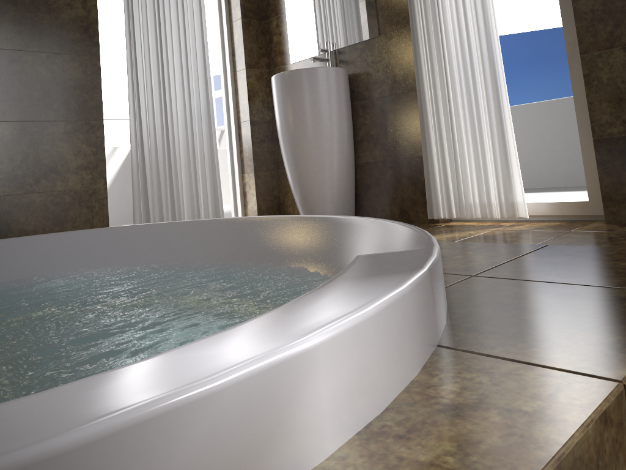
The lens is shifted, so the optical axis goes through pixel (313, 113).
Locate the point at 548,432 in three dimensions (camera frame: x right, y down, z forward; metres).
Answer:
(0.18, 0.24, 0.40)

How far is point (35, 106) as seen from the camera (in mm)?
2660

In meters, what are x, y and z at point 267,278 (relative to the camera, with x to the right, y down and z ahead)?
(-0.11, 0.41, 1.32)

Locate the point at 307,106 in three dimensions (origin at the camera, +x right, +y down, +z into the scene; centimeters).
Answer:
(-3, -4, 290)

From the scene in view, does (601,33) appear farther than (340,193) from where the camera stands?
No

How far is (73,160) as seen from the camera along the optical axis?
2.75m

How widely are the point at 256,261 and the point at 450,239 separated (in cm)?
97

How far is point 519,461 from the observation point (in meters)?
0.37

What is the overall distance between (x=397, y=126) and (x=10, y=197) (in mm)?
1990

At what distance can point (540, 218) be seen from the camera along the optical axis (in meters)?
2.50

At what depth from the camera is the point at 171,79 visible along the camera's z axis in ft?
10.5

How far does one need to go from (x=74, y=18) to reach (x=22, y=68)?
0.39 m

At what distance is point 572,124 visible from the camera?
474 centimetres

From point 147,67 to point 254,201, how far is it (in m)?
1.14

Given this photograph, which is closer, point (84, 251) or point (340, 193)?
point (84, 251)

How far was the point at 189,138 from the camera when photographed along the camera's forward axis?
126 inches

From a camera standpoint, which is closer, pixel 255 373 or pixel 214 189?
pixel 255 373

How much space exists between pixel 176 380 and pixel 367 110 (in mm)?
2795

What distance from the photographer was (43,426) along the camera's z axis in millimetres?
299

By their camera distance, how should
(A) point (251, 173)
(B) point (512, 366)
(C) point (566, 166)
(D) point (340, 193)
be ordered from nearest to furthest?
(B) point (512, 366) < (D) point (340, 193) < (A) point (251, 173) < (C) point (566, 166)

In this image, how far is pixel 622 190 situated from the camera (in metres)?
2.14

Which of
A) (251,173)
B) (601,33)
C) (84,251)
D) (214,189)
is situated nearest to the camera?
(84,251)

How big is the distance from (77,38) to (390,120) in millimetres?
1774
